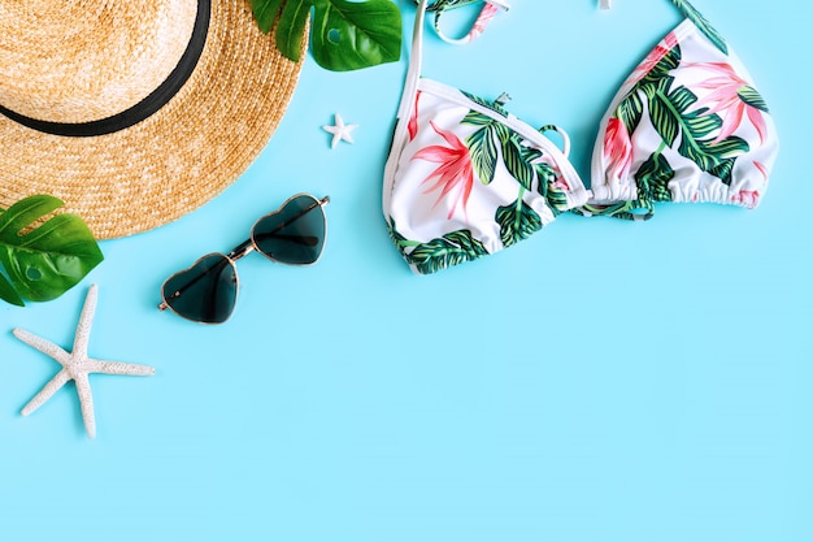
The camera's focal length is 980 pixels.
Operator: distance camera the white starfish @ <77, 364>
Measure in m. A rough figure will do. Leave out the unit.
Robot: 0.72
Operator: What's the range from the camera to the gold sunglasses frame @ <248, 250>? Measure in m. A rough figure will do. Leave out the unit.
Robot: 0.72
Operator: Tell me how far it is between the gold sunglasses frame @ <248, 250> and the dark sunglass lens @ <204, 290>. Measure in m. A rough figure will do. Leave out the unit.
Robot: 0.04
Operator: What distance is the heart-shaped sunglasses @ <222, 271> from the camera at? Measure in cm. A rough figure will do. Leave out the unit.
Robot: 72
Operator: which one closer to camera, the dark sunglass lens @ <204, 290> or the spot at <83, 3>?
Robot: spot at <83, 3>
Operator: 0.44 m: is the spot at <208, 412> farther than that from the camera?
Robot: yes
